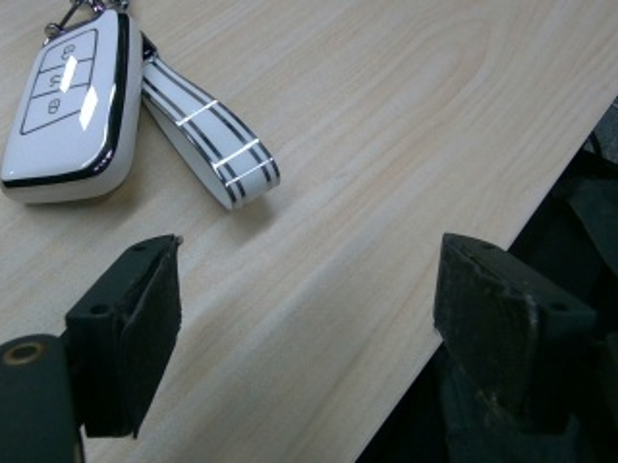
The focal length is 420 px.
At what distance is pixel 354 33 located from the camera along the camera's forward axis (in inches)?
6.99

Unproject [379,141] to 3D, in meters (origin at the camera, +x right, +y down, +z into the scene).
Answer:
(0.025, -0.033, 0.156)

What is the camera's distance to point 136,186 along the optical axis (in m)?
0.135

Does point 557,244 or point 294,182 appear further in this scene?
point 557,244

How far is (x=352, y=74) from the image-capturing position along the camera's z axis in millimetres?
168

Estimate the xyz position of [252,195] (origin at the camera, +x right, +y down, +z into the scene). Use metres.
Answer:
(-0.017, -0.011, 0.123)

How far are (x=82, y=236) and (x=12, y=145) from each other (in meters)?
0.034

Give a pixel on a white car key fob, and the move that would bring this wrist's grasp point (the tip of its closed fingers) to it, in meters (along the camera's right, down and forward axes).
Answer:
(68, 107), offset (-0.073, -0.045, 0.006)

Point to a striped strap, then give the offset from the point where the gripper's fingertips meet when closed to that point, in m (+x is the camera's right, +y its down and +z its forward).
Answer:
(209, 145), offset (-0.030, -0.033, 0.009)

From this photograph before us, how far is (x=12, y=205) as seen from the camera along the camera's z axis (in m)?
0.126

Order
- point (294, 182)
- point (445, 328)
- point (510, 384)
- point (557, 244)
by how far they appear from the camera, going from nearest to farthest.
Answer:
point (510, 384) < point (445, 328) < point (294, 182) < point (557, 244)

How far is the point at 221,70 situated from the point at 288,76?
0.086ft

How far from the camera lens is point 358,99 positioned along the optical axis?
0.535 feet

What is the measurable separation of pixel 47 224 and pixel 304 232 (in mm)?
81

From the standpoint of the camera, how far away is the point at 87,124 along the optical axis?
0.383 ft

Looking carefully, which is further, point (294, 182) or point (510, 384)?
point (294, 182)

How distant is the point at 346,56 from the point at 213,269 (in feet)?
0.340

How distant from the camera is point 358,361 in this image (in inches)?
4.82

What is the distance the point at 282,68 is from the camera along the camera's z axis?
6.47 inches
